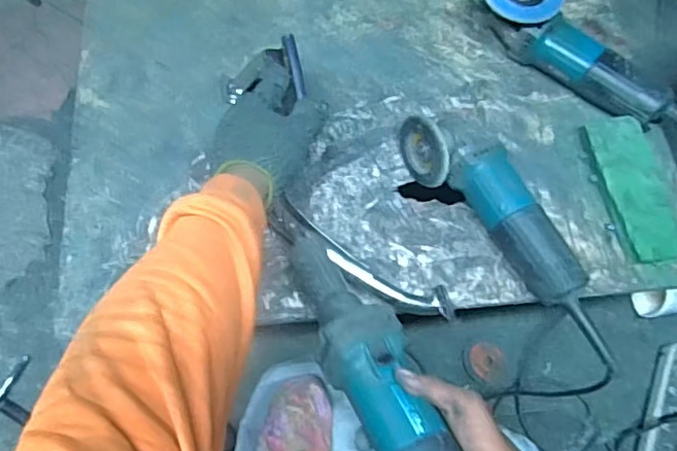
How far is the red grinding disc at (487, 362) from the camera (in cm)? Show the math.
Endpoints: (484, 342), (484, 381)
True span ≈ 6.7 cm
Span in the image = 381 − 342 = 39 px
Focal length ≈ 580 px
Distance = focal length × true span / span in the image = 580 × 6.7 / 39 = 99.6 cm
